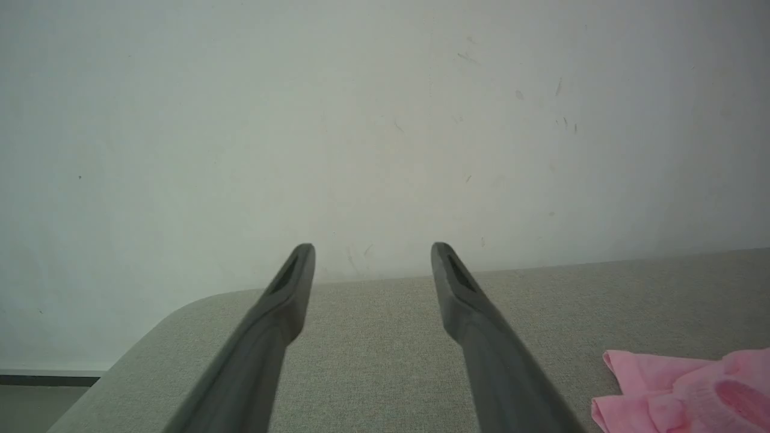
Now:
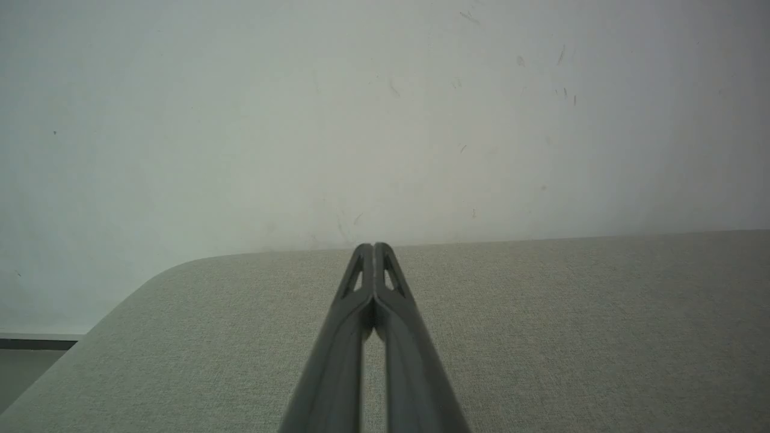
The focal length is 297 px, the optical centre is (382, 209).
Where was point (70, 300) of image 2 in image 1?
[88, 338]
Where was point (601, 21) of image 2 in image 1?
[594, 53]
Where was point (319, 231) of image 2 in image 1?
[330, 264]
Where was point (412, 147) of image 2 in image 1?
[419, 180]
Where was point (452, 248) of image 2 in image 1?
hidden
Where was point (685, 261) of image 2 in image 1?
[700, 286]
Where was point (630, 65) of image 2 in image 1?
[627, 92]
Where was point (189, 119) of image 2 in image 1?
[206, 162]
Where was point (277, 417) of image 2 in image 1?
out of view
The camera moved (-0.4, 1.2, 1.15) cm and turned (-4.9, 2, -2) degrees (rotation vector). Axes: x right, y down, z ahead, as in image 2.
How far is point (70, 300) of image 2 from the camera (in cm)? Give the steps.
Match in image 1: (88, 338)
Lens distortion: too large to triangulate
Depth by eye ≈ 73.5 cm
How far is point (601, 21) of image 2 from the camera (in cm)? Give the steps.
Match in image 1: (594, 53)
Lens distortion: too large to triangulate
Depth by eye ≈ 42.5 cm
